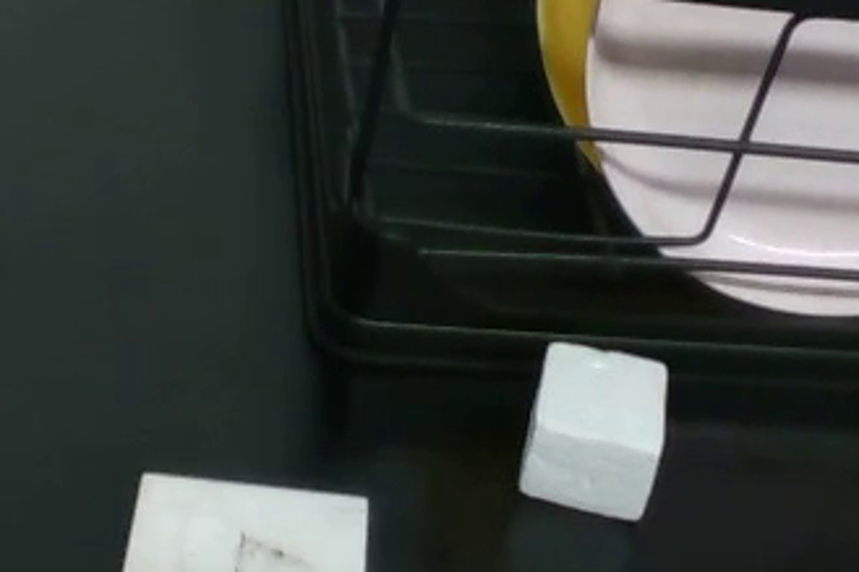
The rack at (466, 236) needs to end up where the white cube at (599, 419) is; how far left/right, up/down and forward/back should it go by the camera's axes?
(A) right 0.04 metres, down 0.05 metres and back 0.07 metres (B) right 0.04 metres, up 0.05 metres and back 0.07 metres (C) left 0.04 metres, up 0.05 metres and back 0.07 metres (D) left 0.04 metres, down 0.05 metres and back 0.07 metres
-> (A)
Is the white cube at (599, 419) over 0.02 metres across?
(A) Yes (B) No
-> (A)
